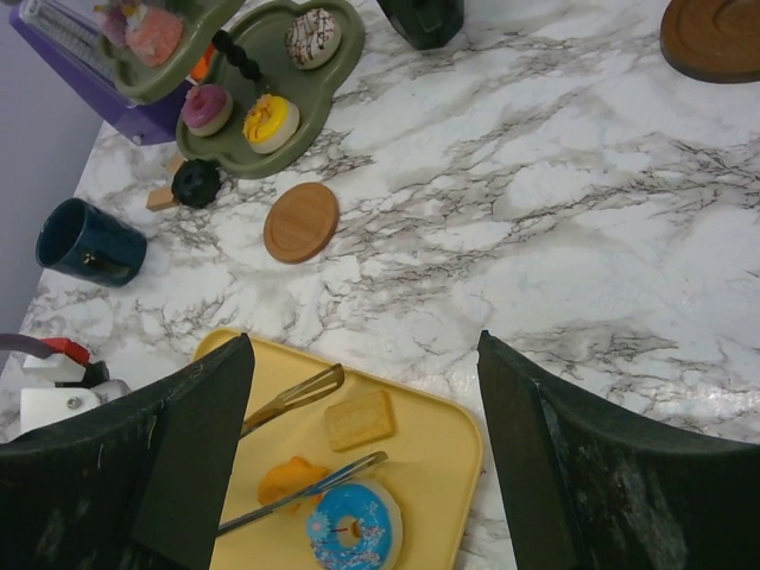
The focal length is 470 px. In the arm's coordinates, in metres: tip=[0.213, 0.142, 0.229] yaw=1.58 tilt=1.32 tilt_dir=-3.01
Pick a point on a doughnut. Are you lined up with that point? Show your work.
Doughnut: pixel (354, 529)
Where the gripper would land if lowered vertically: (513, 426)
Offset right in the picture ≈ -0.110 m
Offset up in the picture ≈ -0.065 m
Picture right, in the arm's axes = (cos(yaw), sin(yaw)) = (cos(1.58), sin(1.58)) = (-0.009, 1.000)
Picture up, in the arm's axes = (-sin(yaw), cos(yaw)) = (-1.000, -0.009)
Move = offset right * picture right + offset up * picture up = -0.110 * (-0.009, 1.000) + (-0.065) * (-1.000, -0.009) = (0.066, -0.109) m
New position = tip + move = (0.213, 0.142) + (0.066, -0.109) = (0.279, 0.033) m
Length of the move = sqrt(0.066^2 + (-0.109)^2) = 0.127 m
Lined up (within 0.02 m)? 0.127 >= 0.02, so no
